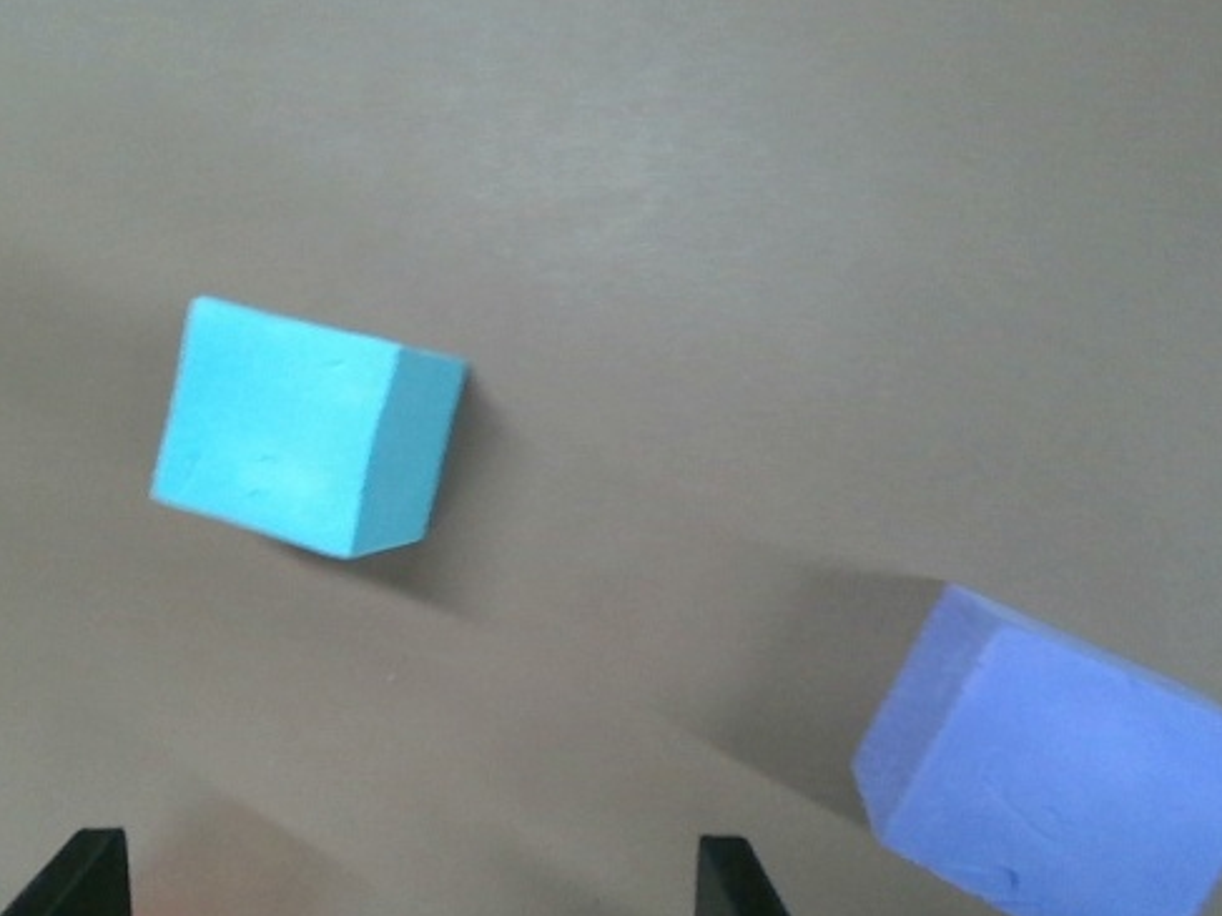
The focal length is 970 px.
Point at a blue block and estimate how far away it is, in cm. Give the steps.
Position in the image: (1062, 781)
Opposite edges: (994, 905), (1124, 662)
Apparent size = √((1124 - 994)² + (905 - 662)²) = 276 px
True size ≈ 6.1 cm
Distance = focal length · true size / apparent size = 970 · 6.1 / 276 = 21.4 cm
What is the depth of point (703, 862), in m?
0.14
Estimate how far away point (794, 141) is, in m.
0.28
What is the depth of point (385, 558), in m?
0.32
